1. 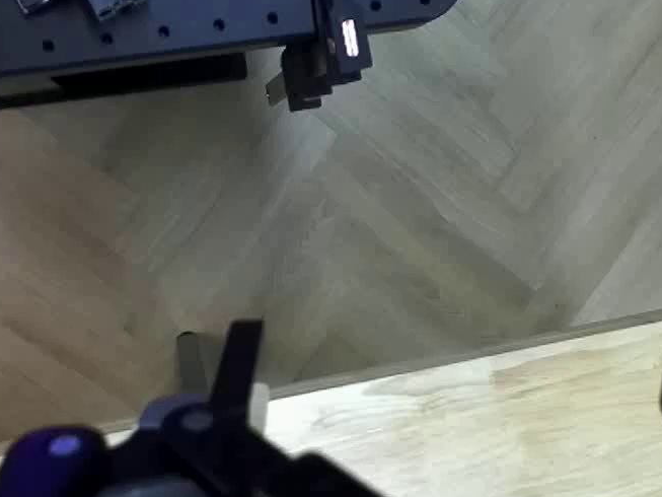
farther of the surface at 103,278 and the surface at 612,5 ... The surface at 612,5.
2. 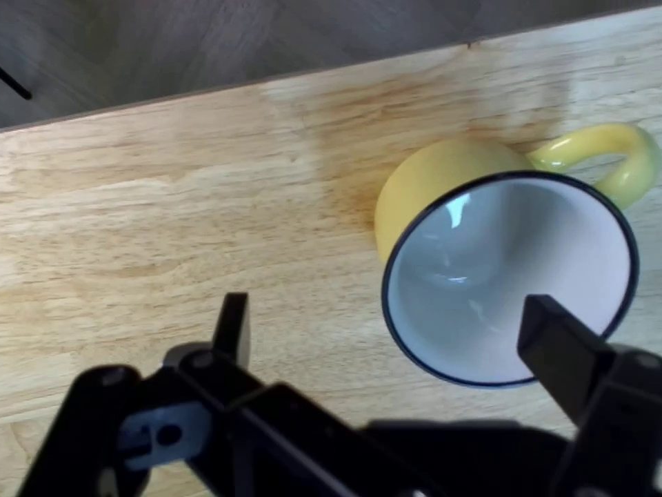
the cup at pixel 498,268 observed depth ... 11 inches.
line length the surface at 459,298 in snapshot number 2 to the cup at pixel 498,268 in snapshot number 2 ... 1 inch.
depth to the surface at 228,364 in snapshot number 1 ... 5 inches.
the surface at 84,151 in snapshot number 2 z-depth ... 10 inches.
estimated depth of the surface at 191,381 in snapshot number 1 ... 45 inches.
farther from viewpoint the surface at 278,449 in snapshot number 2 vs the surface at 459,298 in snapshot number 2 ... The surface at 459,298 in snapshot number 2.
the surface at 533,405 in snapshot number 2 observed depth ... 13 inches.
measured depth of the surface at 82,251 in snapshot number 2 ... 11 inches.
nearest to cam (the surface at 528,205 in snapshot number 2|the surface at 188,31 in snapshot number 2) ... The surface at 528,205 in snapshot number 2.
